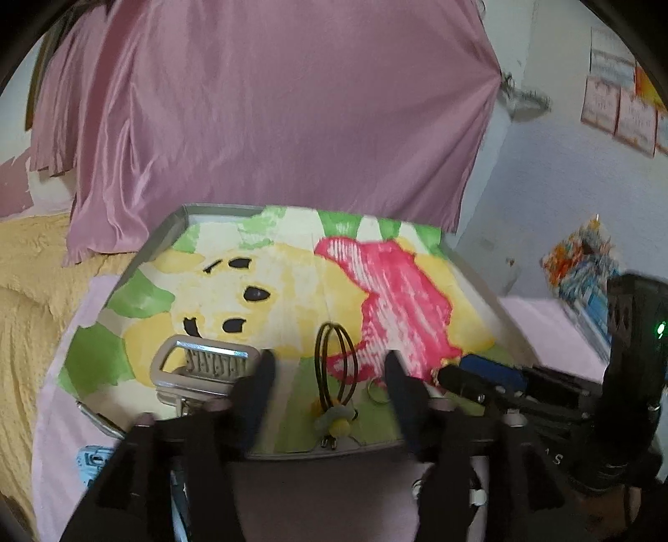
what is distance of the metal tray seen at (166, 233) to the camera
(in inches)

8.5 in

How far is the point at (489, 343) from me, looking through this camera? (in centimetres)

23.2 cm

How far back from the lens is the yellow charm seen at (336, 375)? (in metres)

0.169 m

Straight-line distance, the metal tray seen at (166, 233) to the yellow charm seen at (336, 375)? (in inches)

8.3 in

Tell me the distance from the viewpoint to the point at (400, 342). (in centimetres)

20.8 cm

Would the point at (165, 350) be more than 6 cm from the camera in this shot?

yes

